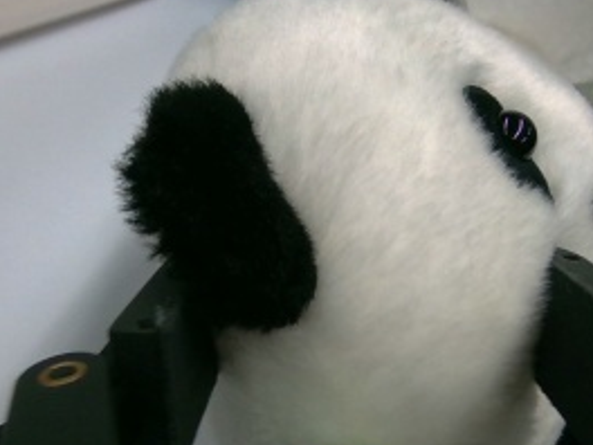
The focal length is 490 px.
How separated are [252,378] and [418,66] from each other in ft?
0.24

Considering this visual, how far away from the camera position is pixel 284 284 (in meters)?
0.08

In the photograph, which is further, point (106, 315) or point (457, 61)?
point (106, 315)

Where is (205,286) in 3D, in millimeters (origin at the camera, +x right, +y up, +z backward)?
(-14, -10, -75)

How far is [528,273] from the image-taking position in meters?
0.08

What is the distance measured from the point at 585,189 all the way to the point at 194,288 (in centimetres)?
9.3

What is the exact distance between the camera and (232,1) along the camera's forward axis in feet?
1.15

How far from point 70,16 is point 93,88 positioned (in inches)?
2.49

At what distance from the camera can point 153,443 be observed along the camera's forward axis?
7.3cm

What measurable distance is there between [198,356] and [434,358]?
4.6cm

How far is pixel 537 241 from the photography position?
85 millimetres

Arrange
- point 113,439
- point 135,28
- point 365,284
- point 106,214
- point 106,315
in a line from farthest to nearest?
point 135,28 > point 106,214 > point 106,315 > point 365,284 > point 113,439

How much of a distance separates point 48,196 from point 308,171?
0.557 feet

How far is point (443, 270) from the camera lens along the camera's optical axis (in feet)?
0.31

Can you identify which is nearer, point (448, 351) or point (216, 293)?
point (216, 293)

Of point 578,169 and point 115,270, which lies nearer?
point 578,169

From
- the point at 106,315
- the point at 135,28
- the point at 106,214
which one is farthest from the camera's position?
the point at 135,28

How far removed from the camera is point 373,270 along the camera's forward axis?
0.09 metres

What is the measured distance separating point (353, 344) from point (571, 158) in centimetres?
6.7

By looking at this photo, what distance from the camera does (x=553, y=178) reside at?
0.356ft

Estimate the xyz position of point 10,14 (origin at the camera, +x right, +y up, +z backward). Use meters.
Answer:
(-0.146, 0.106, -0.262)

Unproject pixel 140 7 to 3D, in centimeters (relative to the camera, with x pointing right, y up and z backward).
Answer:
(-9.8, 13.6, -32.0)

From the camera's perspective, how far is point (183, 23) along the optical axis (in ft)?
1.05
